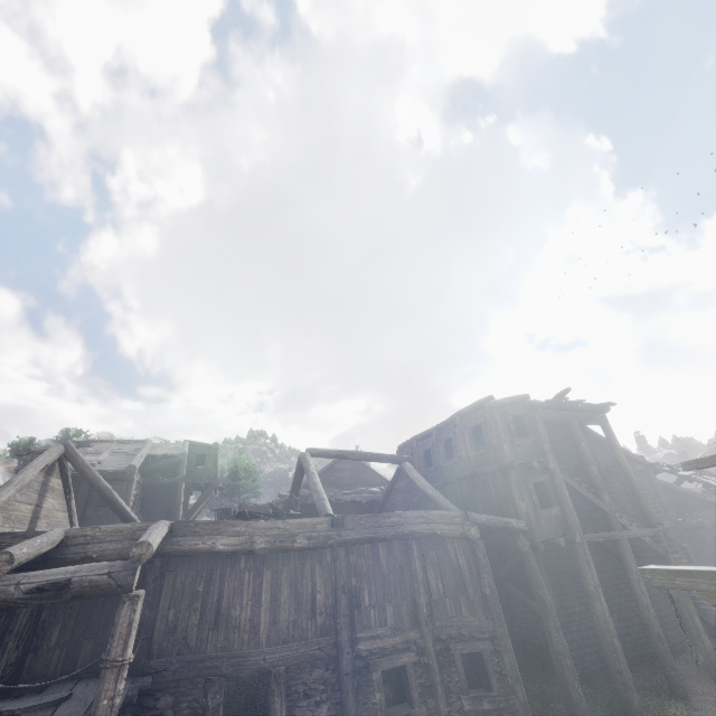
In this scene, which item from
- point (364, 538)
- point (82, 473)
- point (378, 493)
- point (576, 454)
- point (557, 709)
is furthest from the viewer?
point (378, 493)

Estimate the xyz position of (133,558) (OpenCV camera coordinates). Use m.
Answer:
(-4.42, 3.96, 7.06)

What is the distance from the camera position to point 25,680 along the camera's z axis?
7.37 meters

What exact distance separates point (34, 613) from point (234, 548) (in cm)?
417

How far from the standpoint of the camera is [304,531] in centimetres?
1040

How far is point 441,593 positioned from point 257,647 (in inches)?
210

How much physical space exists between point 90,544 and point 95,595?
2583 millimetres

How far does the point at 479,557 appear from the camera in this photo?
1157 cm

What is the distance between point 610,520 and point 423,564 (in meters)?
9.23

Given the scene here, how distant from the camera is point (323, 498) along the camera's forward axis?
12.2m

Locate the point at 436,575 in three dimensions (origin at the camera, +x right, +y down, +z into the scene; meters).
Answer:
(2.42, 6.67, 10.98)

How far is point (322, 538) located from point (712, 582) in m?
8.80

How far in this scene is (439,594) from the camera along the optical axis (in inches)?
423

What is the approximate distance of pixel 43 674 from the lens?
7484mm

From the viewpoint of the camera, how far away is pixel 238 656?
8562 mm

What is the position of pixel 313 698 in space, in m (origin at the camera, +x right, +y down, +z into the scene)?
(-1.07, 8.21, 8.63)

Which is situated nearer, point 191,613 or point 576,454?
point 191,613

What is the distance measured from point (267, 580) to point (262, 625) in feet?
3.22

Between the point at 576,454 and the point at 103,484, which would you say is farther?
the point at 576,454

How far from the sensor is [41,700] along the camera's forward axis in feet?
21.5

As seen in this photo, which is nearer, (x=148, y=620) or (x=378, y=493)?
(x=148, y=620)

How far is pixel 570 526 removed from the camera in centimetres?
1388

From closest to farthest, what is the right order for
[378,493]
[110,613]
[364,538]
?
[110,613]
[364,538]
[378,493]
